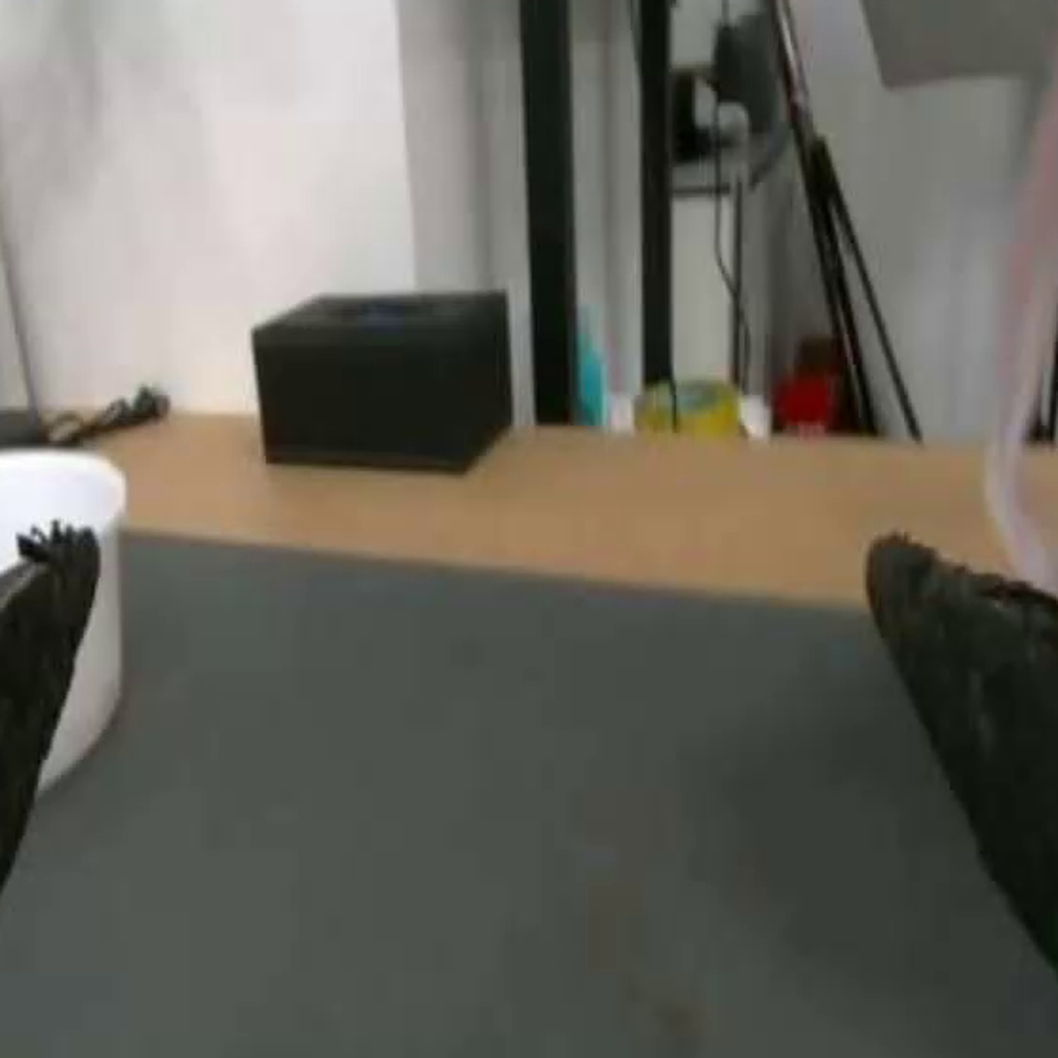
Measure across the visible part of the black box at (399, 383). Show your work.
True span: about 22.6 cm
Edge pixels: (260, 386), (510, 381)
Apparent span = sqrt((510 - 260)^2 + (386 - 381)^2) = 250 px
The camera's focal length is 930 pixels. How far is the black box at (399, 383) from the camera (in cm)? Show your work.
Depth = focal length * true span / apparent span = 930 * 22.6 / 250 = 84.1 cm
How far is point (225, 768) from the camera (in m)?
0.48
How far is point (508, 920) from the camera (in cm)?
37.1
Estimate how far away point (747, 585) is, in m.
0.56
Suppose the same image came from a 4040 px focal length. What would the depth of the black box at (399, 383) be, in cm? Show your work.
Depth = focal length * true span / apparent span = 4040 * 22.6 / 250 = 365.2 cm
